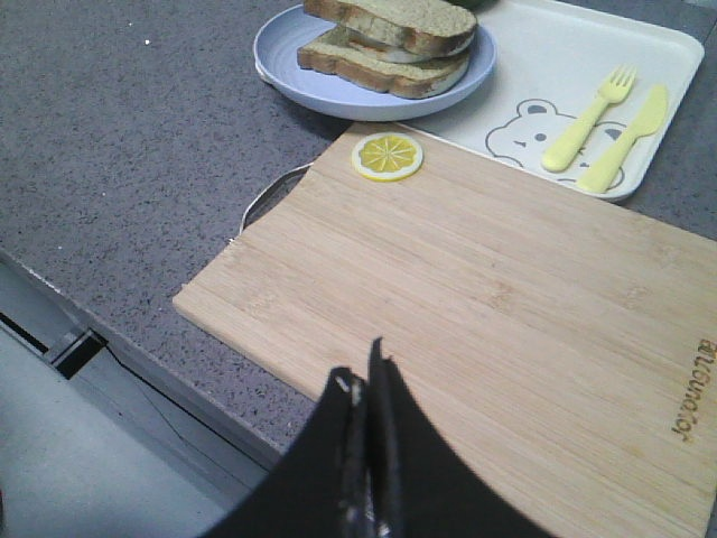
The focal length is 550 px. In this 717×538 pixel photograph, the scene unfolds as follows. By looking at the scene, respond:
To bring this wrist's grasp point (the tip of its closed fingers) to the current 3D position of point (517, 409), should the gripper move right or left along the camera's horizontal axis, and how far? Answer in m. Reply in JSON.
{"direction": "right", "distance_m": 0.089}

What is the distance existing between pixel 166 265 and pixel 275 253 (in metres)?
0.086

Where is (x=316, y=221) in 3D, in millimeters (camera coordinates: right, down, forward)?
(-29, -26, 415)

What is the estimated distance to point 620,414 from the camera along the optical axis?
0.309 m

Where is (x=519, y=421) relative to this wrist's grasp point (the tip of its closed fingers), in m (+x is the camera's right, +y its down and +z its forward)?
(0.089, 0.061, 0.193)

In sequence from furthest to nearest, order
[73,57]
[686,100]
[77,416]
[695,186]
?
1. [77,416]
2. [73,57]
3. [686,100]
4. [695,186]

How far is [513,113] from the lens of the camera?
19.82 inches

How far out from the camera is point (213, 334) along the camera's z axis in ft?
1.203

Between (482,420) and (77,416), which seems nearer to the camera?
(482,420)

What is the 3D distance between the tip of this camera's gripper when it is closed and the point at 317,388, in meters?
0.221

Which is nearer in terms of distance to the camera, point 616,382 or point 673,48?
point 616,382

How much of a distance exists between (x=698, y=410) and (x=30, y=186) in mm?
519

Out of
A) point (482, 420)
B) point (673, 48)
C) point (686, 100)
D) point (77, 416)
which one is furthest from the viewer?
point (77, 416)

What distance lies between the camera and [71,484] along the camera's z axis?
44.59 inches

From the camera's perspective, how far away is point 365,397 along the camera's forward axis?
0.319 feet

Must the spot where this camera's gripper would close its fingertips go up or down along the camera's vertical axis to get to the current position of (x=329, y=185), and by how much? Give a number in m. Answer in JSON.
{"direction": "up", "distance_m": 0.088}

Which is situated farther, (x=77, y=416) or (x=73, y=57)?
(x=77, y=416)

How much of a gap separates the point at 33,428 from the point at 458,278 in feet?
3.916

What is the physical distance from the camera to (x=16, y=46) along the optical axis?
0.628m

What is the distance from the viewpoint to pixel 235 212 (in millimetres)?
447

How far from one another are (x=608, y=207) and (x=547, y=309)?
107 mm

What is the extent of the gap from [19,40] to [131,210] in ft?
1.122

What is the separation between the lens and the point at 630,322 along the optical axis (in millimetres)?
345

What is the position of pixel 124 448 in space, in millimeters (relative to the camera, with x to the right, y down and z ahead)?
(-485, 406, 1172)

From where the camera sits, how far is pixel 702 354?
328 millimetres

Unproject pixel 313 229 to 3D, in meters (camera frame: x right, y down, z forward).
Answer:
(-0.031, -0.020, 0.409)

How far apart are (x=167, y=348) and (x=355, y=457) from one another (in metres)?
0.317
